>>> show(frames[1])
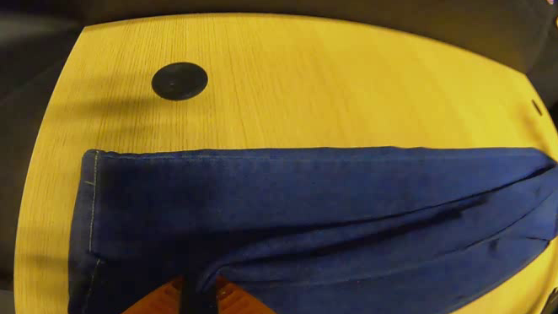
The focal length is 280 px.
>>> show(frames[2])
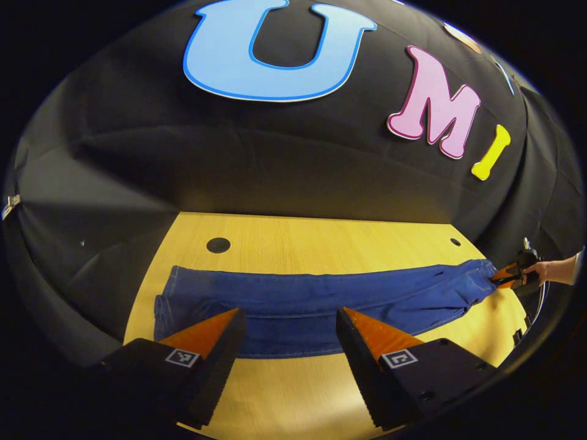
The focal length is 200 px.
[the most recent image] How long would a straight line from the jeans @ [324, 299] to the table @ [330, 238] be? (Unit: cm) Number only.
19.8
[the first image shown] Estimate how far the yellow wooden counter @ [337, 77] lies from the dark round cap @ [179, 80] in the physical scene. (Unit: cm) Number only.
15.6
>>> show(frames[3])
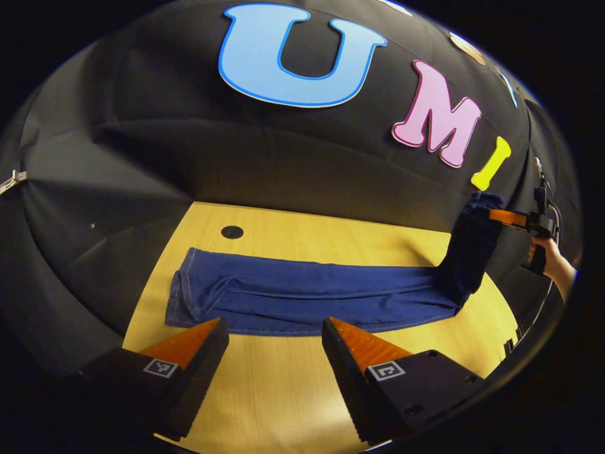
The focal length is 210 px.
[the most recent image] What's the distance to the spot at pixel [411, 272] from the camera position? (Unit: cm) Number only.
47.5
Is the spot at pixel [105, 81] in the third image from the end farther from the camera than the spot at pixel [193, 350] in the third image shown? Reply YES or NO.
YES.
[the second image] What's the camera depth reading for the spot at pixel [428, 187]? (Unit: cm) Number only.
46.7
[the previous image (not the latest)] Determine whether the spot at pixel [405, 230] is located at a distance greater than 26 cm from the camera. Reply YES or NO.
YES.
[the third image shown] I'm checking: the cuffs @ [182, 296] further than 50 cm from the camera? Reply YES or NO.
NO.
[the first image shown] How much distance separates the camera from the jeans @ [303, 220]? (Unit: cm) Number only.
18.9
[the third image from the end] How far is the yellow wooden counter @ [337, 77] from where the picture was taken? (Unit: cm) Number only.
26.3
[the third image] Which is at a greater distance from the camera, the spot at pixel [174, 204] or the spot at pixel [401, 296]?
spot at pixel [174, 204]
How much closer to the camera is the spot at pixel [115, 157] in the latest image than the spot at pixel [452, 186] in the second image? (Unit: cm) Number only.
17.3
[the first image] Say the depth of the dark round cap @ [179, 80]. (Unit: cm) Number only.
22.2
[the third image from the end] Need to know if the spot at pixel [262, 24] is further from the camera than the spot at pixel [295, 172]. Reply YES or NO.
YES.
